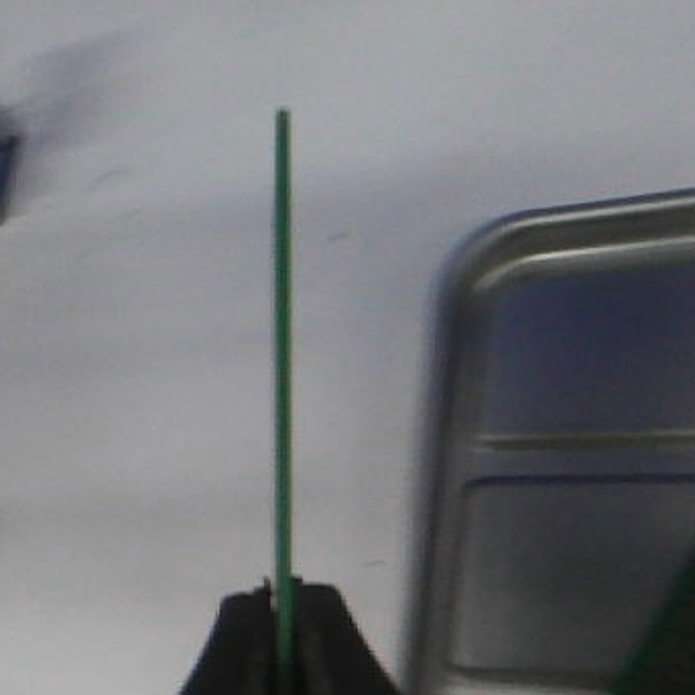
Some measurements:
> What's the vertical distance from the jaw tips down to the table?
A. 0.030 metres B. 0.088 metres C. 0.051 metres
B. 0.088 metres
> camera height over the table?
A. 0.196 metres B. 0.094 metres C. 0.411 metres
A. 0.196 metres
